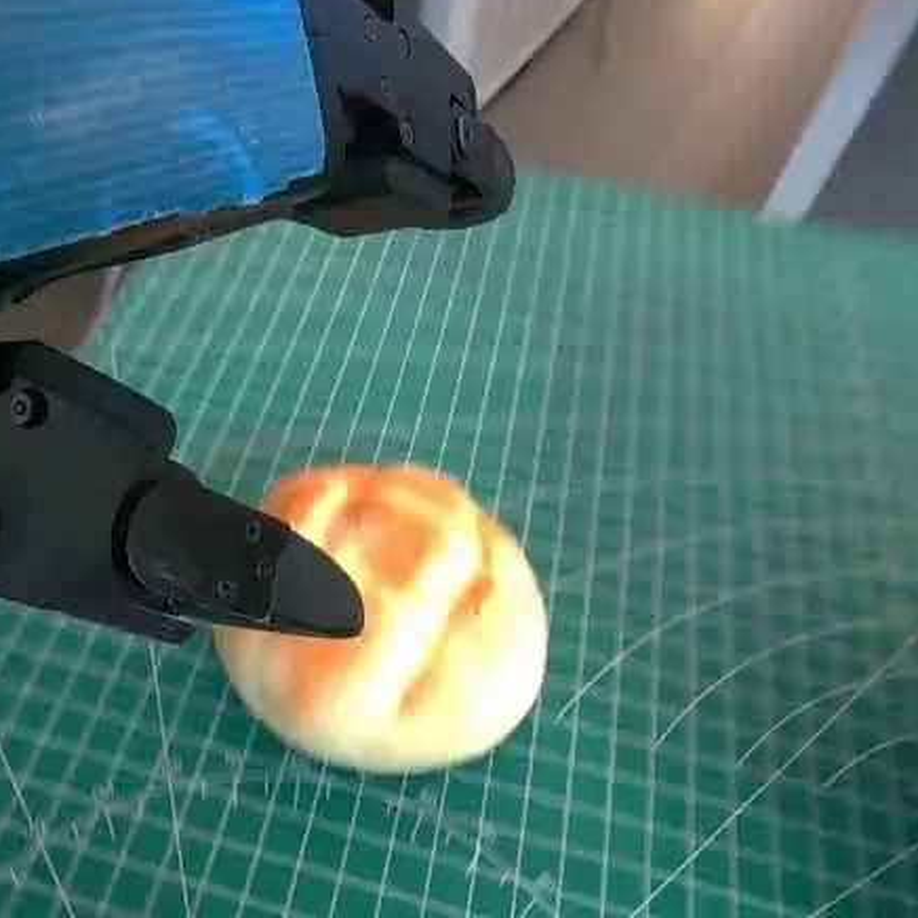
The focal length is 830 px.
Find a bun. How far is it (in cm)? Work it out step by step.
Location: (394, 617)
Endpoints: (336, 764), (446, 475)
Size in the image = sqrt((446 - 336)^2 + (764 - 475)^2) = 309 px
Physical size: about 7.0 cm
Distance = focal length * physical size / size in the image = 830 * 7.0 / 309 = 18.8 cm
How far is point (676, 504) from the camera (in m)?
0.245
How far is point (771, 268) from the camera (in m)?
0.313
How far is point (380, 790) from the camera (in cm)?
19.2
